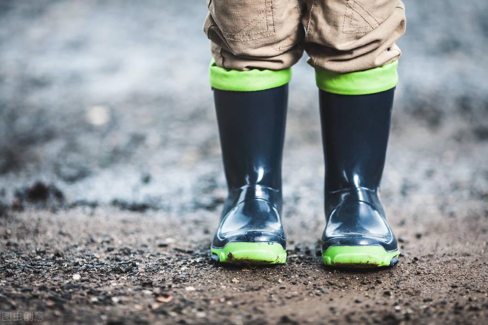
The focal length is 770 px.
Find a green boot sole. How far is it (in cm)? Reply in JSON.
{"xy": [359, 257], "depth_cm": 78.8}
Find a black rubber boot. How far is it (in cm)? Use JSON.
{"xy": [356, 180], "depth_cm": 84.6}
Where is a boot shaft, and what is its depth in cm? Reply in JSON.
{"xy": [252, 136], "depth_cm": 84.8}
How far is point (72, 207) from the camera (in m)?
1.08
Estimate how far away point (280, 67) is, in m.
0.82
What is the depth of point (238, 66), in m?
0.81
